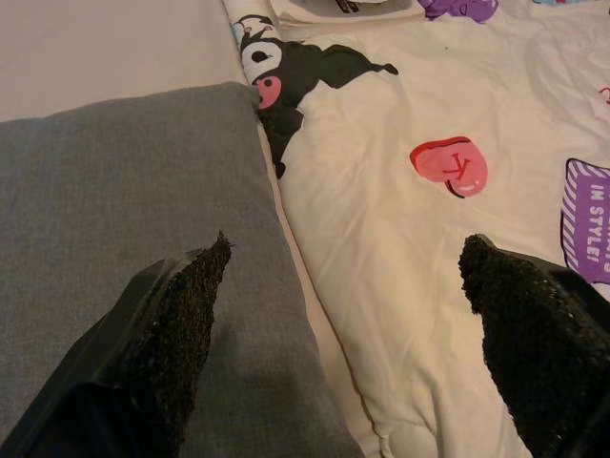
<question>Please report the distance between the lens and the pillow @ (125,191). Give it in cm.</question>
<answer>26.0</answer>
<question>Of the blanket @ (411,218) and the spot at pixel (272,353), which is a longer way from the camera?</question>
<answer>blanket @ (411,218)</answer>
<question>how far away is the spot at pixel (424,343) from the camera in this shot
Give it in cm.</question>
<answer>28.4</answer>
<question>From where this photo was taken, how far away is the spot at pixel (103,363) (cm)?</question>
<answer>6.1</answer>
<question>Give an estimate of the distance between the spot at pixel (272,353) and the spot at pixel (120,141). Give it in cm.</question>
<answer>19.7</answer>
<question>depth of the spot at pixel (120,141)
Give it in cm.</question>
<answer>29.3</answer>
